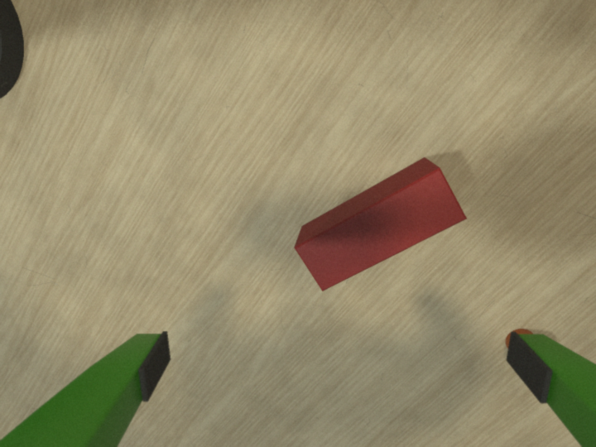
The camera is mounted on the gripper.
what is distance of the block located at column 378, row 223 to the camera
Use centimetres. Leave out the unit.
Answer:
21.0
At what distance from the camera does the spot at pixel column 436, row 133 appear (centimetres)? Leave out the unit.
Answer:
23.3
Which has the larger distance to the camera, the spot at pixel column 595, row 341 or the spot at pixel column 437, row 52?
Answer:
spot at pixel column 595, row 341
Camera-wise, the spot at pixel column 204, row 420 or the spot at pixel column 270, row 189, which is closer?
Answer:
spot at pixel column 270, row 189
